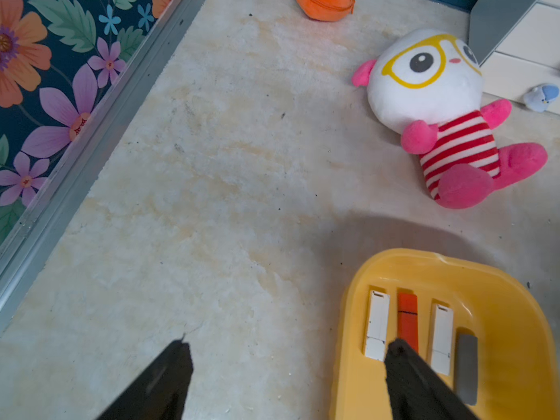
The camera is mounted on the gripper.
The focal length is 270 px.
checking depth order, the point at 49,383 or the point at 423,5 nearer the camera?
The point at 49,383, it seems.

checking depth order, the point at 404,208 or the point at 451,344 nearer the camera?
The point at 451,344, it seems.

Please report the distance between the lens and the point at 433,237. In metres, please.
The point at 433,237 sits about 0.288 m away.

What's the distance from my viewpoint to the point at 327,211 (metres)?
The camera is 0.296 m from the point at 327,211.

From the camera, how far is the point at 523,187 (metres)?
Maybe 0.307 m.

